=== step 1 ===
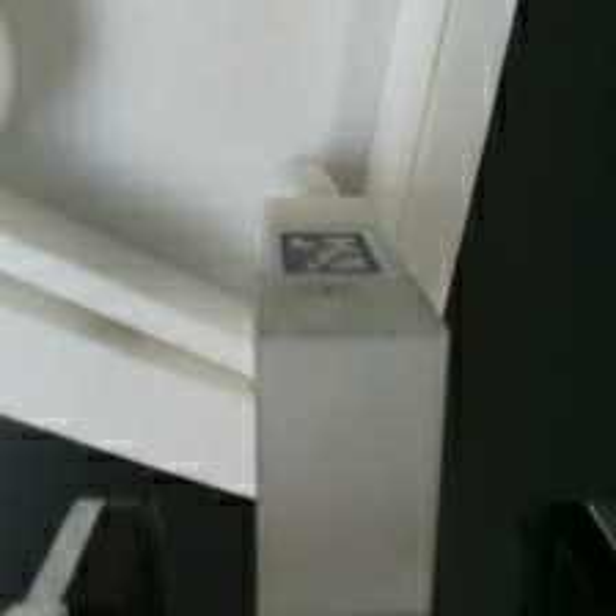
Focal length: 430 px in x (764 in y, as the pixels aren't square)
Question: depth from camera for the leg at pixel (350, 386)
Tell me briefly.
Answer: 7 cm.

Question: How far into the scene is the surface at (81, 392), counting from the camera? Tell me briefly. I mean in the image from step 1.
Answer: 13 cm, roughly.

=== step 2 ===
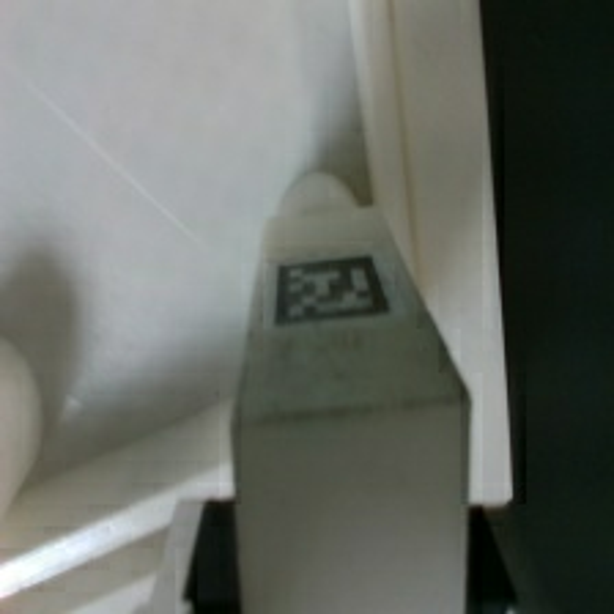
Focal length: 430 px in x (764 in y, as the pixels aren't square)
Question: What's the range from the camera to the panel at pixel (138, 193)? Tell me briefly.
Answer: Depth: 14 cm.

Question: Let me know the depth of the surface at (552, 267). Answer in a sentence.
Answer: It's 15 cm away.

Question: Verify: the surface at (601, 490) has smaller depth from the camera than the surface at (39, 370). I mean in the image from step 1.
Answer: no

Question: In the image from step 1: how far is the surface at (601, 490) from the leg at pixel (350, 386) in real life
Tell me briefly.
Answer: Best guess: 20 cm.

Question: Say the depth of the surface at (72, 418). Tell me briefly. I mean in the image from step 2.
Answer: Roughly 15 cm from the viewpoint.

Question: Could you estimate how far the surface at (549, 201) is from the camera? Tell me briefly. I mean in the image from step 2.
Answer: Somewhere near 14 cm.

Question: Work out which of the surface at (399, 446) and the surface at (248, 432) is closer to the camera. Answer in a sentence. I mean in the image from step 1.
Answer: The surface at (399, 446) is closest.

